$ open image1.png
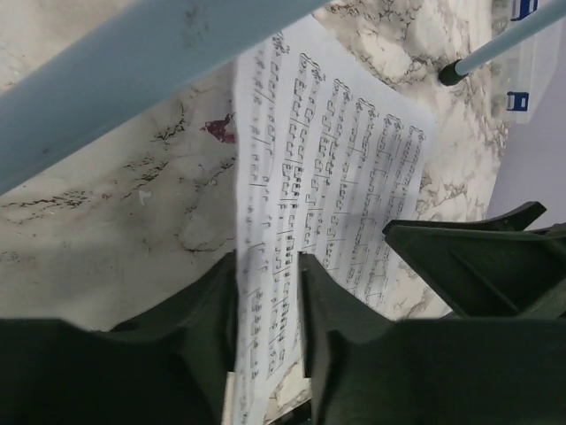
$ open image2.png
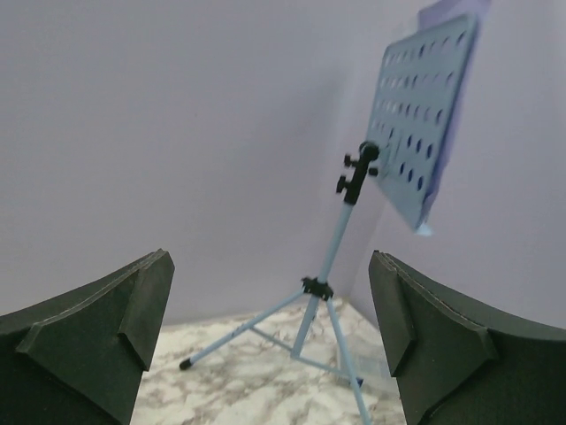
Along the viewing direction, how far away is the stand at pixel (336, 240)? Somewhere near 66.3 centimeters.
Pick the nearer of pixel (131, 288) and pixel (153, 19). Pixel (131, 288) is nearer.
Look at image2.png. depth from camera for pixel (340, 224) Pixel (340, 224) sits about 64.5 centimeters away.
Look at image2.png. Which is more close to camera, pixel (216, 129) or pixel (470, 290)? Closer: pixel (216, 129)
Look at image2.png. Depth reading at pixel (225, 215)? 77.7 centimeters from the camera.
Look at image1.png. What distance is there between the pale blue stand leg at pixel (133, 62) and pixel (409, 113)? approx 29.5 centimeters
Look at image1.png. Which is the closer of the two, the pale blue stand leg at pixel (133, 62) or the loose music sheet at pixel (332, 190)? It looks like the pale blue stand leg is nearer.
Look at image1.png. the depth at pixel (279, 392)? About 26.7 centimeters.
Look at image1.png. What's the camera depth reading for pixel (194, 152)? Looks like 16.2 centimeters.
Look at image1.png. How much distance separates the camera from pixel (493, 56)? Estimated at 26.7 centimeters.
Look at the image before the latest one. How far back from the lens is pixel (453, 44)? About 33.7 centimeters from the camera.
